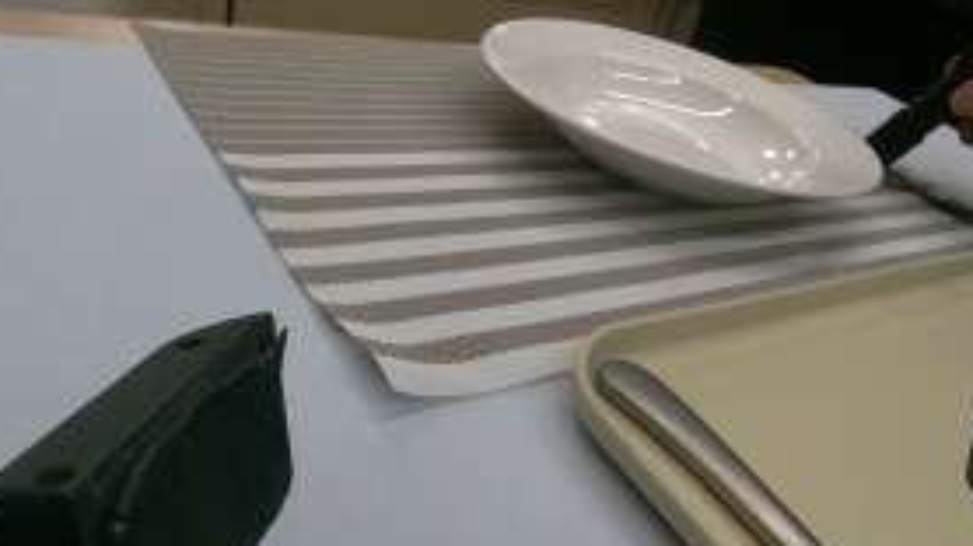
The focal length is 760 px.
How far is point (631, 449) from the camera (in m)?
0.20
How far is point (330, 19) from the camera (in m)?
1.49
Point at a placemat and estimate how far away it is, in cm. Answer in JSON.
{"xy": [460, 239], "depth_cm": 28.5}
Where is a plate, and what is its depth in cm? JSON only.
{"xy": [677, 117], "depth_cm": 45.2}
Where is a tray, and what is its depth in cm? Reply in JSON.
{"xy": [831, 369], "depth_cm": 27.5}
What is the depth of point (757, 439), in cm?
23.1
